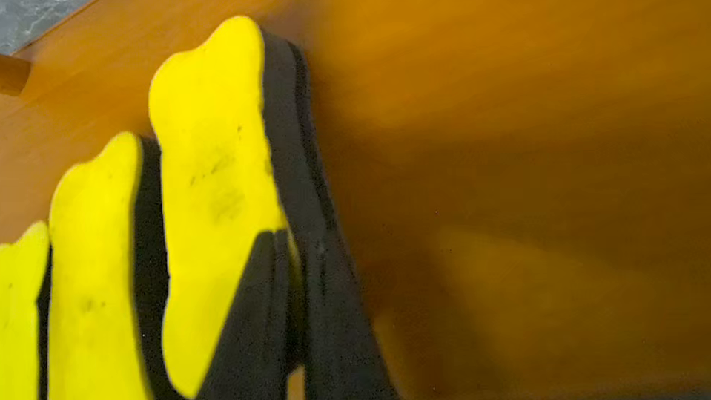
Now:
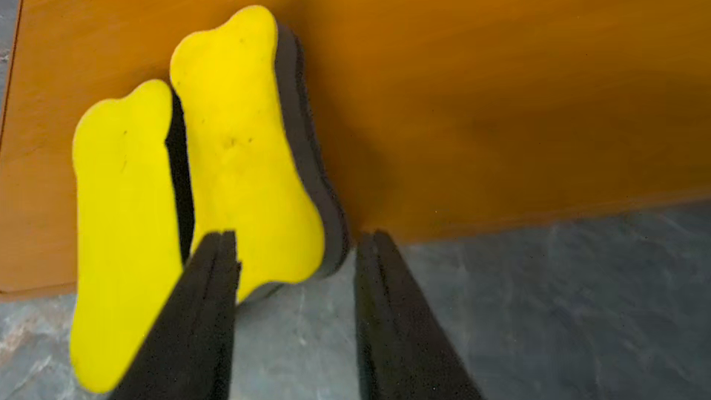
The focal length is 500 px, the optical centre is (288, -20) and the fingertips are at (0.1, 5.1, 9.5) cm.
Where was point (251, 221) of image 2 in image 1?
out of view
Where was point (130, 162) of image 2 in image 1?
[10, 323]
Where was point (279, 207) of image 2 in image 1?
[119, 396]
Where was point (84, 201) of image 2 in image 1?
out of view
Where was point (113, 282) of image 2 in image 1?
out of view
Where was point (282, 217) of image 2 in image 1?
out of view
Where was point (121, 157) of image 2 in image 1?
[3, 317]
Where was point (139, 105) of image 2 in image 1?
[24, 252]
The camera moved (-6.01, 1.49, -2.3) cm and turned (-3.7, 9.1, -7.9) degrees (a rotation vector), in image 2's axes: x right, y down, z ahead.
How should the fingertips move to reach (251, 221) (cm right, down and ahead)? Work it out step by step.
In image 1: out of view, so can't triangulate
Estimated depth ≈ 12.5 cm
Right of the camera ≈ -0.9 cm
Down from the camera ≈ 5.6 cm
From the fingertips = (right, down, depth) − fingertips = (-0.9, 5.6, 12.5) − (0.1, 5.1, 9.5) = (-1.0, 0.5, 3.0) cm
Between the fingers? no
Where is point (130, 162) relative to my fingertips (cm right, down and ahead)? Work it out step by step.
In image 1: (10, 323)
Lens distortion: small
Corrected for the turn = (10, 323) rotated by (3.7, -9.1, 7.9) degrees = (-138, 264)
Parallax in x = -138 − 130 = -268 px
Pixels from centre = -138 − 288 = -426 px
Depth = (focal length × move right − pixels from centre × move ahead) / parallax = (500 × (-6.01) − (-426) × (-2.3)) / (-268) = (-3005 − 979.8) / (-268) = -3984.8 / (-268) = 14.9 cm
Right of the camera ≈ -4.7 cm
Down from the camera ≈ 5.0 cm
From the fingertips = (right, down, depth) − fingertips = (-4.7, 5.0, 14.9) − (0.1, 5.1, 9.5) = (-4.8, -0.1, 5.4) cm
Between the fingers? no
